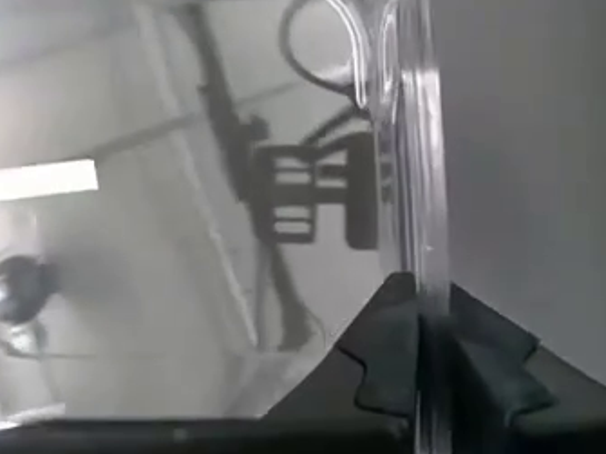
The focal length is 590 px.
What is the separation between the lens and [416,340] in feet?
0.263

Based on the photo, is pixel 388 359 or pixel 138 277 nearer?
pixel 388 359

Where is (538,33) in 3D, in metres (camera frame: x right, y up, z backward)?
(0.080, 0.066, -0.190)

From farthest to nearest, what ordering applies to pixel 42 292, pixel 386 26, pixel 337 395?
pixel 42 292 > pixel 386 26 > pixel 337 395

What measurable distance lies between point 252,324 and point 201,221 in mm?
39

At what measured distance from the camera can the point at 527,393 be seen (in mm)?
63

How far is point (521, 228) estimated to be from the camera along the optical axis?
0.205 m

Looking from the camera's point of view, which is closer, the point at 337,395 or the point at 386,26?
the point at 337,395

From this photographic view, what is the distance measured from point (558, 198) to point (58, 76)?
6.87 inches

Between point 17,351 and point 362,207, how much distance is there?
0.426ft

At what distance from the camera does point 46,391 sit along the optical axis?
21.8cm

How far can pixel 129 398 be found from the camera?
21.5 centimetres

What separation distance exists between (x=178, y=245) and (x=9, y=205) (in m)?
0.058

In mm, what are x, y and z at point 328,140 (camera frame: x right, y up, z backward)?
(9, 29, -195)

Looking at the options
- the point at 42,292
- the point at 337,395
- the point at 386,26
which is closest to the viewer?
the point at 337,395

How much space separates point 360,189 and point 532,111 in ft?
0.215

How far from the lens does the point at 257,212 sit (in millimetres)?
200

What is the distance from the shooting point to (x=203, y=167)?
7.84 inches

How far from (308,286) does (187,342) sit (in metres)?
0.046

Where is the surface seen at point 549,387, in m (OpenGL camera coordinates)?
(0.028, -0.018, -0.065)

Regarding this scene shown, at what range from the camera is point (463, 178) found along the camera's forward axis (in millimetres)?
202

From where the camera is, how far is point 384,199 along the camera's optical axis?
197 mm
